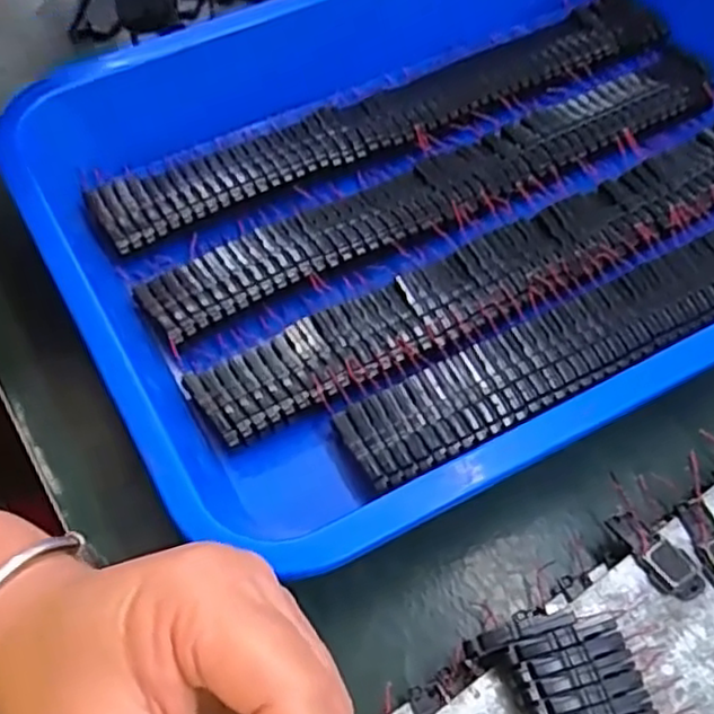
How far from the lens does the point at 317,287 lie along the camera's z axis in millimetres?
347

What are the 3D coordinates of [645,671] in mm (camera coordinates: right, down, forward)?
(98, 106, 252)

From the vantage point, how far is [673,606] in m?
0.266

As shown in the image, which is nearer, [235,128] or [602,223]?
[602,223]

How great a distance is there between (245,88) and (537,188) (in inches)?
6.01

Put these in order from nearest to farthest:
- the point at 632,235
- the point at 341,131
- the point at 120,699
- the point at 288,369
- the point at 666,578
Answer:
the point at 120,699 → the point at 666,578 → the point at 288,369 → the point at 632,235 → the point at 341,131

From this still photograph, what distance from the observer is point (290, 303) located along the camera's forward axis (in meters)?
0.347

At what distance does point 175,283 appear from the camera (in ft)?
1.154

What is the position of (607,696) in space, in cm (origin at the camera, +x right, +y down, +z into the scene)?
(8.0, 10.9, 23.8)

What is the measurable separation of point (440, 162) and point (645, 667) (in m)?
0.245

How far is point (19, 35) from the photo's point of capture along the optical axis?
471 millimetres

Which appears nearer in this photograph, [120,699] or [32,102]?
[120,699]

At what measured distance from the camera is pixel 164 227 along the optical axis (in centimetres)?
37.1

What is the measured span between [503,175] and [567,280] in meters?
0.063

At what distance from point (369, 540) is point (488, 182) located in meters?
0.194

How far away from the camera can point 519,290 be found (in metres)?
0.343

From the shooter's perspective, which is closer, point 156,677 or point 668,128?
point 156,677

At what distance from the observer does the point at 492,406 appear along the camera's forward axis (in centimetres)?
31.0

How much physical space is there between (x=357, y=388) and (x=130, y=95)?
18.3 cm

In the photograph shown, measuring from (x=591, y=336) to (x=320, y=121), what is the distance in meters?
0.172

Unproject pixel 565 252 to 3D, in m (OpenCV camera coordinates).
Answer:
(0.092, -0.045, 0.351)

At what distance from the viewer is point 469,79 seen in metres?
0.419

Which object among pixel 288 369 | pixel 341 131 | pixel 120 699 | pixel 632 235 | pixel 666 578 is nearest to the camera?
pixel 120 699
